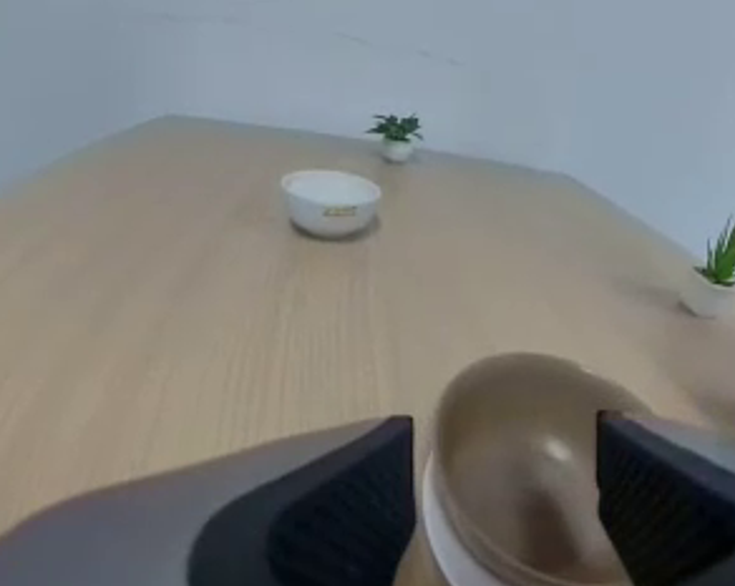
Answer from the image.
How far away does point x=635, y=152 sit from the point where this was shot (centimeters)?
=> Looks like 87.7 centimeters.
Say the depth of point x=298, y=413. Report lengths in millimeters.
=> Approximately 217 millimeters.
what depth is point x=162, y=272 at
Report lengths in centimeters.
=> 31.3 centimeters, roughly.
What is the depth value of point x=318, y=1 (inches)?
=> Roughly 28.1 inches from the viewpoint.
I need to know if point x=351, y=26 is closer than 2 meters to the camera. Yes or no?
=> yes
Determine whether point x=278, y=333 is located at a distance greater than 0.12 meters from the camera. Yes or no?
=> yes
